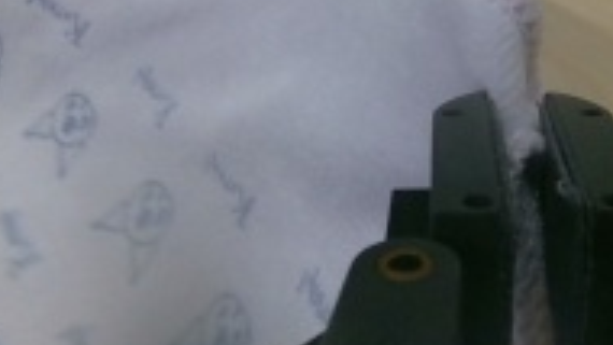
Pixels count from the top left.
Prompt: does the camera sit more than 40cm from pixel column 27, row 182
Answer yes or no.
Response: no

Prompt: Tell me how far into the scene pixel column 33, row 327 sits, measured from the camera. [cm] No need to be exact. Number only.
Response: 21

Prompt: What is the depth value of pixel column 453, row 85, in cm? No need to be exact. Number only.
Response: 13

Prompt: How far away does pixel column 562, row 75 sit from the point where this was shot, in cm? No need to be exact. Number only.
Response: 20

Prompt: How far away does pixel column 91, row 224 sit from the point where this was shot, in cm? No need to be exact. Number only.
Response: 22

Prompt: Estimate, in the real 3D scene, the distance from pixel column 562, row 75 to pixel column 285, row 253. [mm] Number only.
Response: 96

